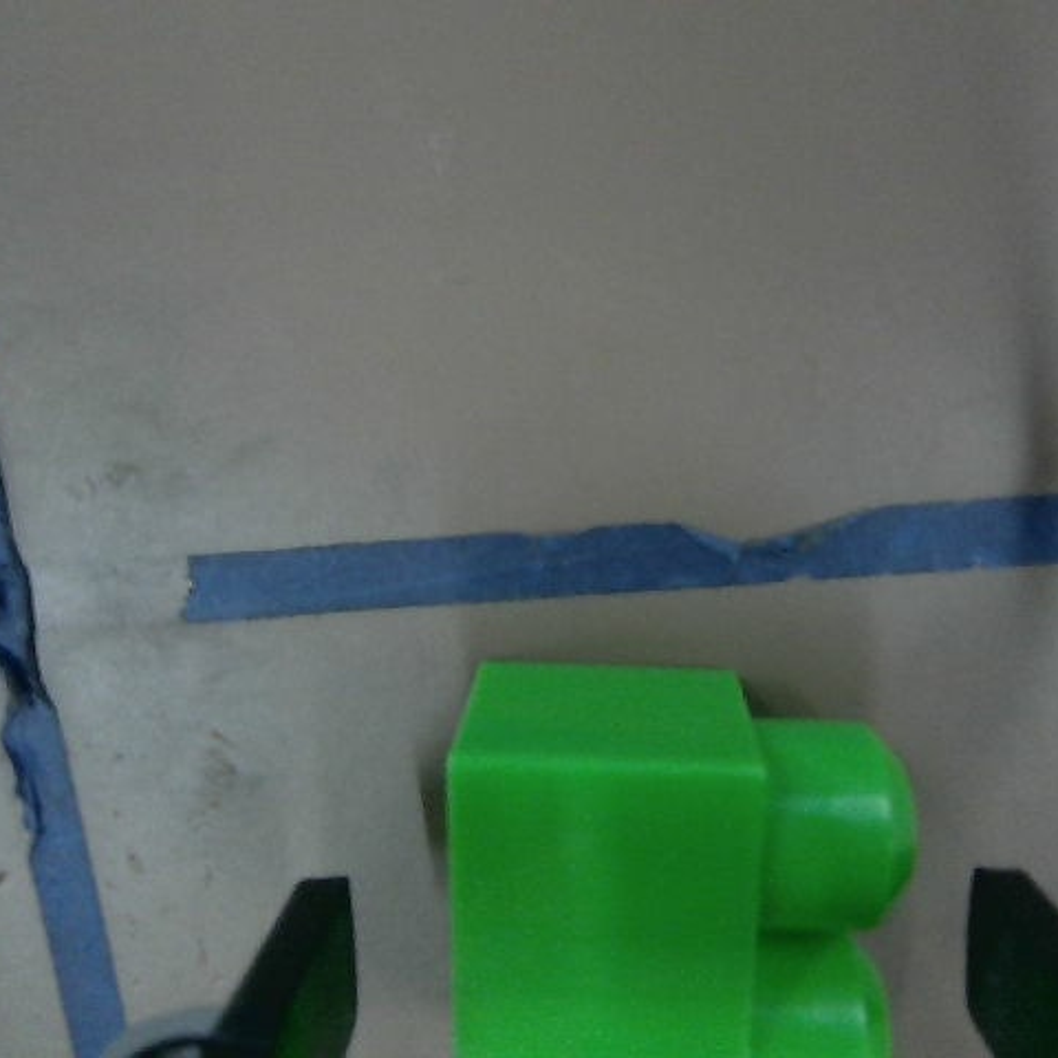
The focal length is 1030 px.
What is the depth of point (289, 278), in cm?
13.9
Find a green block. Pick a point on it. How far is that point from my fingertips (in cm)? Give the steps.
Where the fingertips would meet: pixel (655, 898), depth: about 16.0 cm
Green block: pixel (642, 869), depth: about 12.1 cm
Ahead = object depth - fingertip depth = 12.1 - 16.0 = -3.9 cm
Right of the fingertips: about -0.4 cm
Down from the fingertips: about -1.7 cm
Straight-line distance = sqrt(ahead^2 + right^2 + down^2) = sqrt((-3.9)^2 + (-0.4)^2 + (-1.7)^2) = 4.3 cm
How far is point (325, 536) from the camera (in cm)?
14.7
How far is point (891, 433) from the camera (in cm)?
14.0
